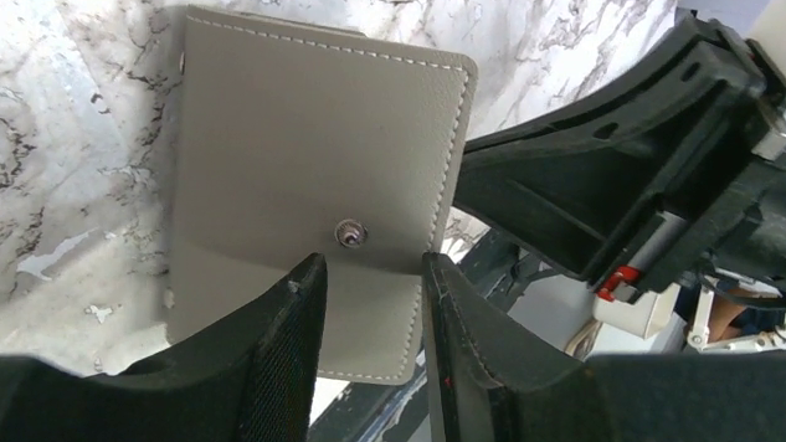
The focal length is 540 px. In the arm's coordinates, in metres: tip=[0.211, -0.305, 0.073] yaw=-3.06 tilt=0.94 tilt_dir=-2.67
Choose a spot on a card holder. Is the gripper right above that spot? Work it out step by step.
Card holder: at (323, 124)
Spot straight below the gripper: (360, 256)
Offset right in the picture ≈ 0.002 m
Offset up in the picture ≈ 0.036 m
Picture right, in the arm's axes = (cos(yaw), sin(yaw)) = (cos(-3.06), sin(-3.06)) = (-0.997, -0.082)
Picture up, in the arm's axes = (-sin(yaw), cos(yaw)) = (0.082, -0.997)
Move = offset right × picture right + offset up × picture up = 0.002 × (-0.997, -0.082) + 0.036 × (0.082, -0.997) = (0.001, -0.036) m
New position = tip + move = (0.211, -0.305) + (0.001, -0.036) = (0.212, -0.341) m
Distance to move = √(0.001² + (-0.036)²) = 0.036 m
Lined up (within 0.02 m)? 0.036 ≥ 0.02, so no
